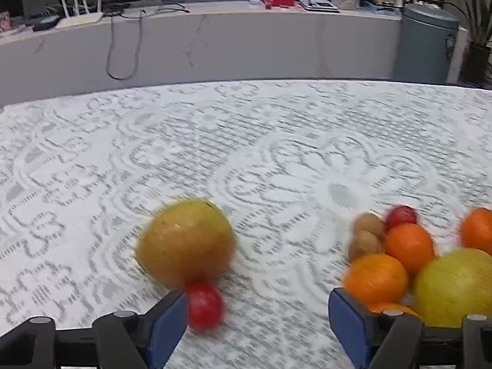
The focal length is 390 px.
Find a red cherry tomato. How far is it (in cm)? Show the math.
Position in the image: (205, 303)
Opposite edges: (203, 282), (207, 330)
Span in pixels = sqrt((207 - 203)^2 + (330 - 282)^2) = 48 px
True span: about 3.1 cm
Distance from the camera = focal length * true span / span in pixels = 390 * 3.1 / 48 = 25.2 cm
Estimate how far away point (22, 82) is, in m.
1.404
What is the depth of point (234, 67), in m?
1.551
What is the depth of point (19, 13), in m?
1.453
